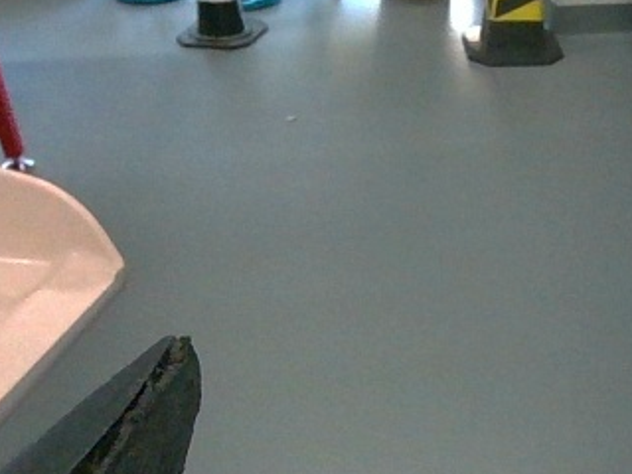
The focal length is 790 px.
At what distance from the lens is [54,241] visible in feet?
0.97

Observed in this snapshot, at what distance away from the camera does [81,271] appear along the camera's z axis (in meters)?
0.29

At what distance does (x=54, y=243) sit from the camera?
0.966 ft

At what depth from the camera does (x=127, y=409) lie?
8.8 cm

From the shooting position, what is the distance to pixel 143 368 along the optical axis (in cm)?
9.7

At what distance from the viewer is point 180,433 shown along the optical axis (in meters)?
0.10
